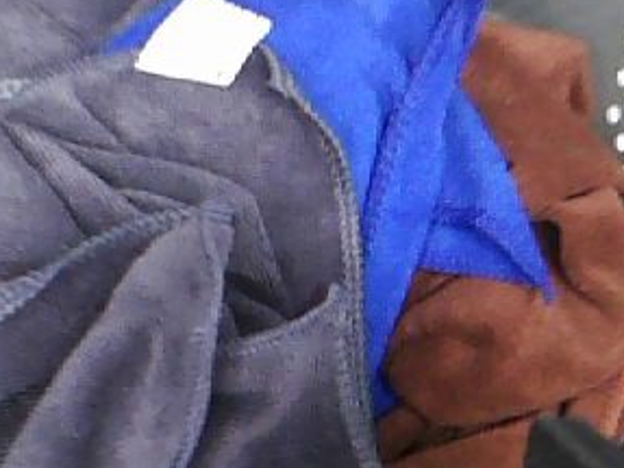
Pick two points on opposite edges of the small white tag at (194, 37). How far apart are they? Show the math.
Actual size ≈ 2.4 cm
Edges: (169, 18), (237, 68)
Apparent size = sqrt((237 - 169)^2 + (68 - 18)^2) = 84 px
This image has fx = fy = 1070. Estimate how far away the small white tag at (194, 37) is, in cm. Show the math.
Distance from the camera = focal length * actual size / apparent size = 1070 * 2.4 / 84 = 30.6 cm
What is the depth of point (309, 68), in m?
0.30
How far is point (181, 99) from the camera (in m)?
0.30
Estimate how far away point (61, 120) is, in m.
0.29
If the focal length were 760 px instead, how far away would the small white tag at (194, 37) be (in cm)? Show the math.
Distance from the camera = focal length * actual size / apparent size = 760 * 2.4 / 84 = 21.7 cm
